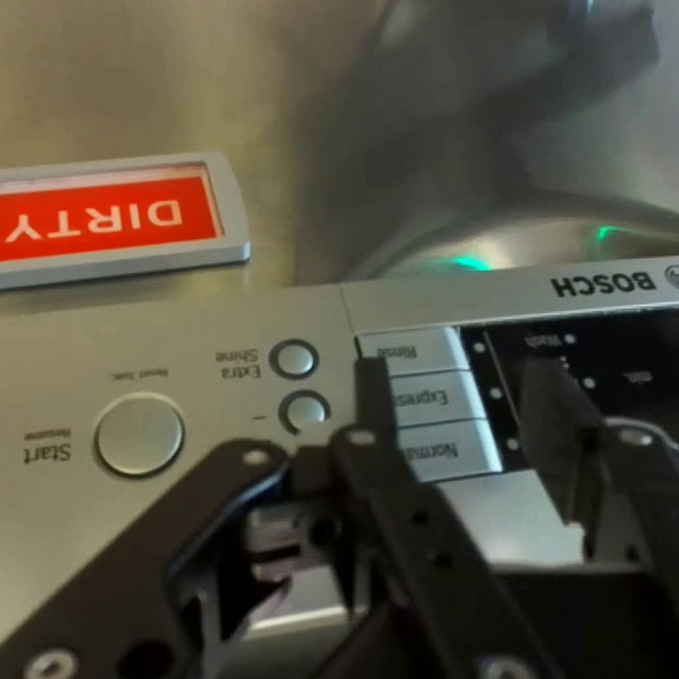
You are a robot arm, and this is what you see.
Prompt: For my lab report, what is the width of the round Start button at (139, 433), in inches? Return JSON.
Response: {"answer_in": 0.8}

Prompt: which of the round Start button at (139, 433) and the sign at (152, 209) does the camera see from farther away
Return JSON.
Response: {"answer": "sign"}

